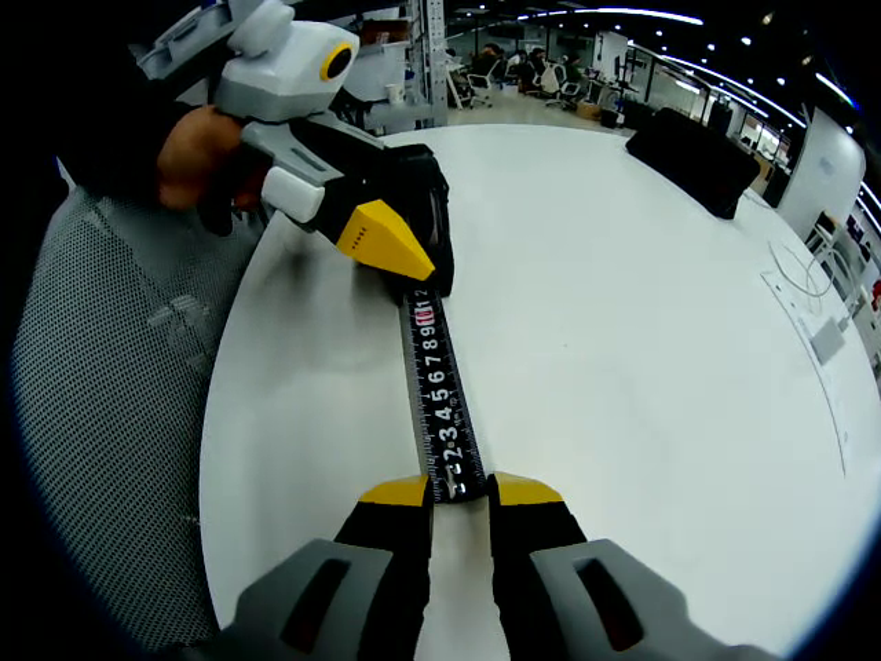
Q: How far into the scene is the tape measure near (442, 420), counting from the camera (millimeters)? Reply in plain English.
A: The distance from the camera to the tape measure near (442, 420) is 128 mm.
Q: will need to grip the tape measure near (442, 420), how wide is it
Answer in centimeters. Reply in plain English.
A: For the tape measure near (442, 420), the width is 2.5 cm.
